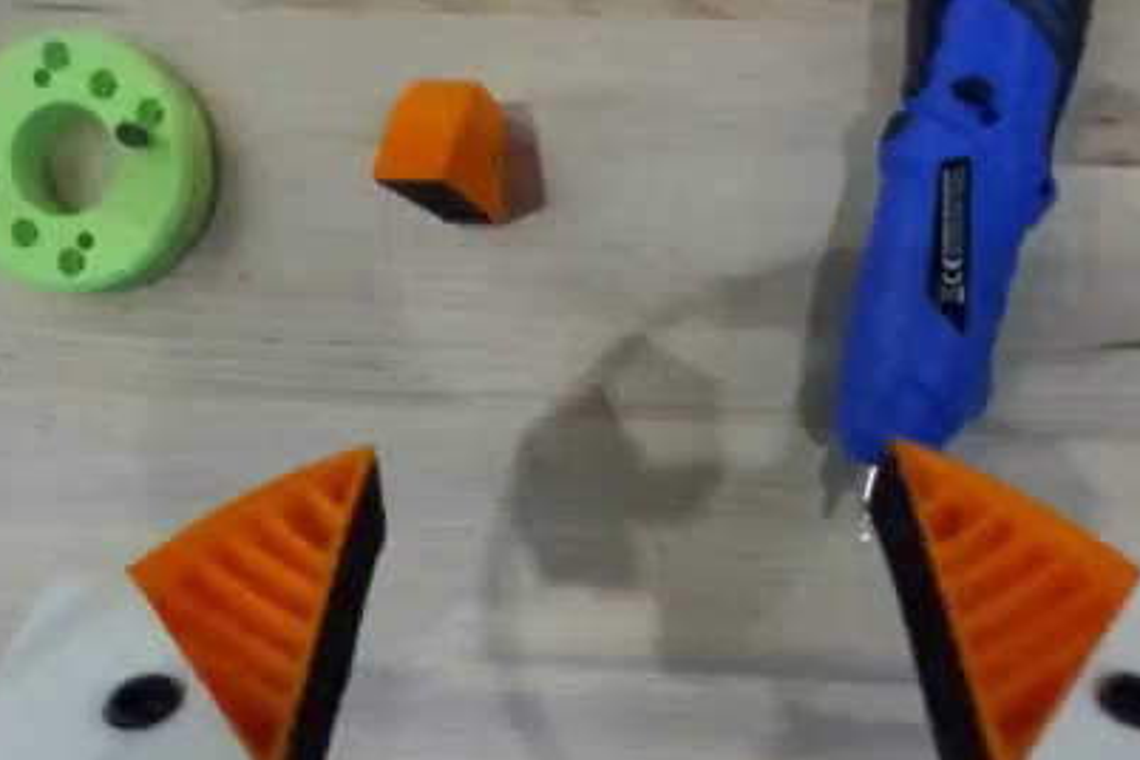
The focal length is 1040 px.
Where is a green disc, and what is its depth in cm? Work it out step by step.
Location: (69, 75)
Edge pixels: (82, 32), (82, 290)
Size in pixels = 290 − 32 = 258 px
Physical size ≈ 8.7 cm
Depth = focal length × physical size ÷ size in pixels = 1040 × 8.7 ÷ 258 = 35.1 cm
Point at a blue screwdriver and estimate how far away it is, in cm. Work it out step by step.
Location: (1002, 15)
Edge pixels: (882, 177), (1043, 209)
Size in pixels = √((1043 − 882)² + (209 − 177)²) = 164 px
Physical size ≈ 5.0 cm
Depth = focal length × physical size ÷ size in pixels = 1040 × 5.0 ÷ 164 = 31.7 cm
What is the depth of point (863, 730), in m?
0.361
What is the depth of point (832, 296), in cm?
35.2
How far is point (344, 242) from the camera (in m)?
0.365
